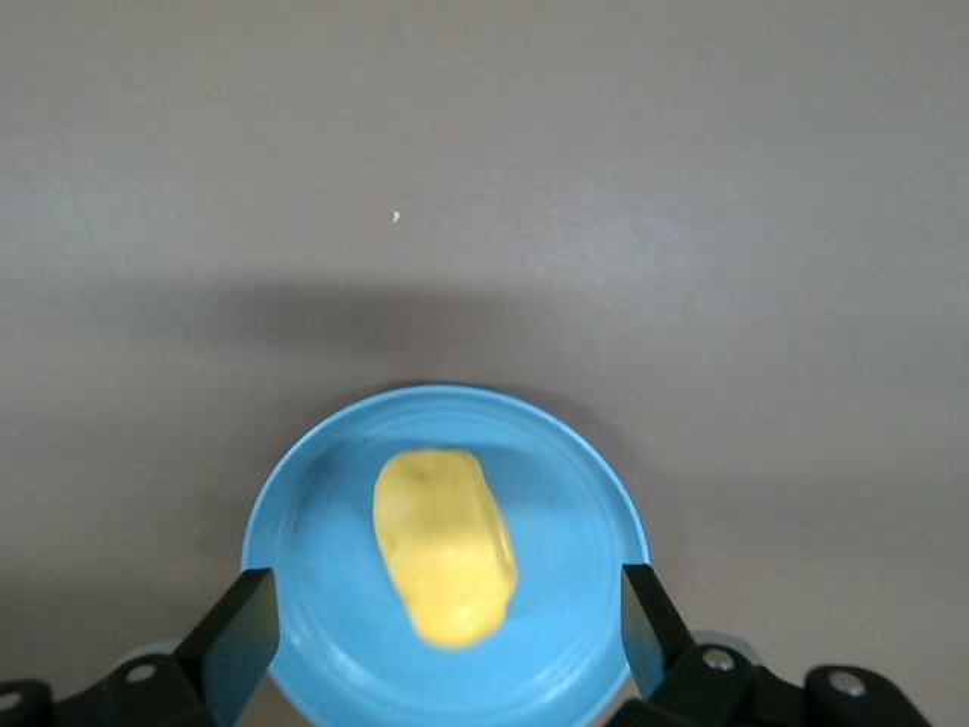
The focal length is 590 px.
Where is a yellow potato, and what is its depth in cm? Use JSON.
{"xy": [439, 523], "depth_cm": 25.0}
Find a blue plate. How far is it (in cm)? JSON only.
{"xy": [352, 665], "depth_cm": 30.3}
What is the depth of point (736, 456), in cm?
29.1
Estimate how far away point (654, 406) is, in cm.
29.0
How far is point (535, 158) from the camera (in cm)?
27.8
